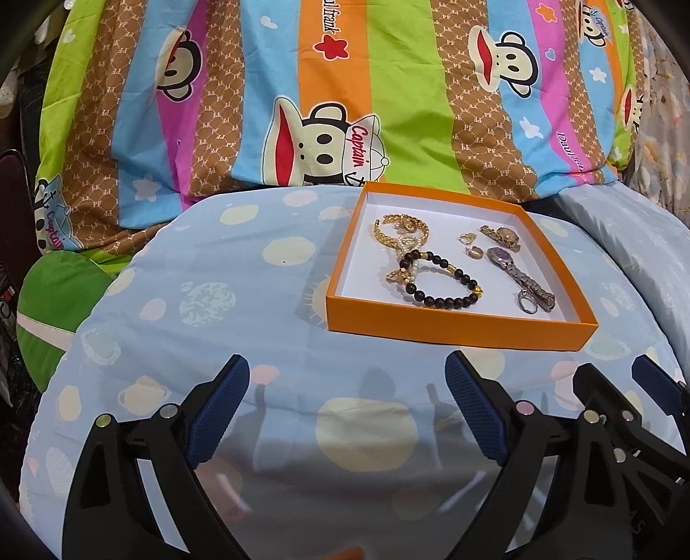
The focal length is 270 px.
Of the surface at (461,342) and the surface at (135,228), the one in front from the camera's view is the surface at (461,342).
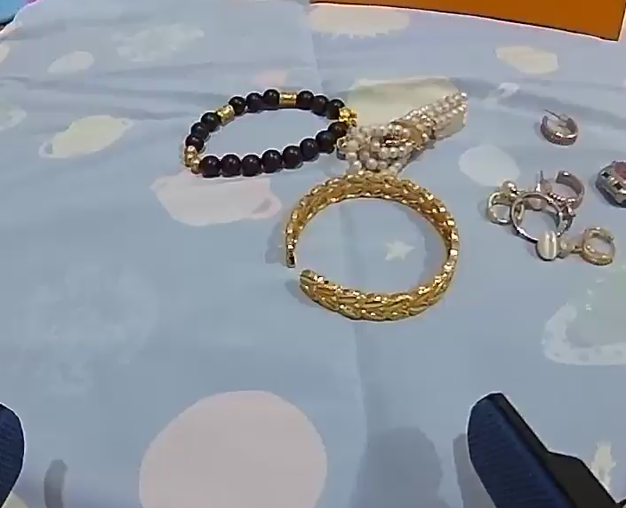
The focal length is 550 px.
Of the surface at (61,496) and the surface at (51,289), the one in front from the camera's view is the surface at (61,496).
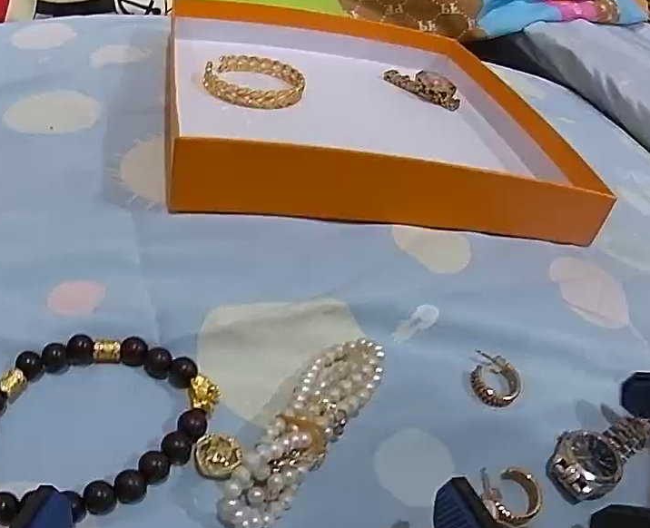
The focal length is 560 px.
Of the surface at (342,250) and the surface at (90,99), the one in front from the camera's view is the surface at (342,250).
